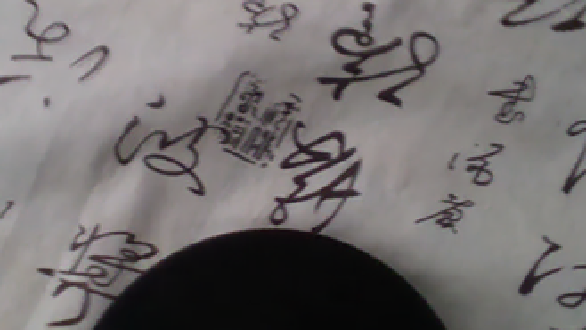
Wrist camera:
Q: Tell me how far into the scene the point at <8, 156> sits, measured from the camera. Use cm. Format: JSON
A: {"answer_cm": 29.7}
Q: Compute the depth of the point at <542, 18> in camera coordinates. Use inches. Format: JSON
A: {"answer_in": 12.2}
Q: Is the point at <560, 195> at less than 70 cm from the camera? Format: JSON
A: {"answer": true}
